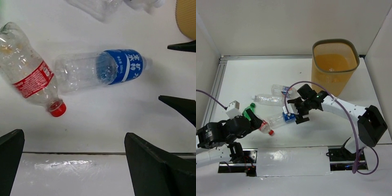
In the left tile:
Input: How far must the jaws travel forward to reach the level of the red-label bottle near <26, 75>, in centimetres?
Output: Approx. 12.7 cm.
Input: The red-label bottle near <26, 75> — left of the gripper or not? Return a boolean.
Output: True
